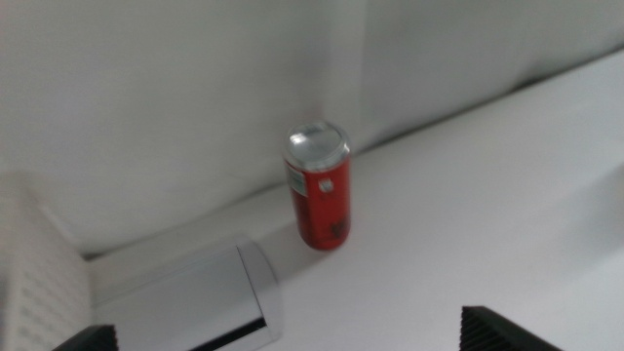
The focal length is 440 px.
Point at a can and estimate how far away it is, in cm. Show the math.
Location: (317, 150)
Edge pixels: (290, 185), (349, 184)
Size in the image = sqrt((349 - 290)^2 + (185 - 184)^2) = 59 px
True size: about 5.4 cm
Distance from the camera = focal length * true size / size in the image = 440 * 5.4 / 59 = 40.3 cm
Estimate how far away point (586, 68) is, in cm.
55.1
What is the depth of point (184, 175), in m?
0.430
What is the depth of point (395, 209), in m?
0.491
